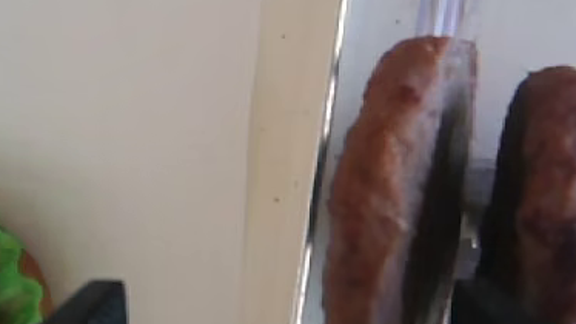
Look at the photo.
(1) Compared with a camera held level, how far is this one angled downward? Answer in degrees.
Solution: 78 deg
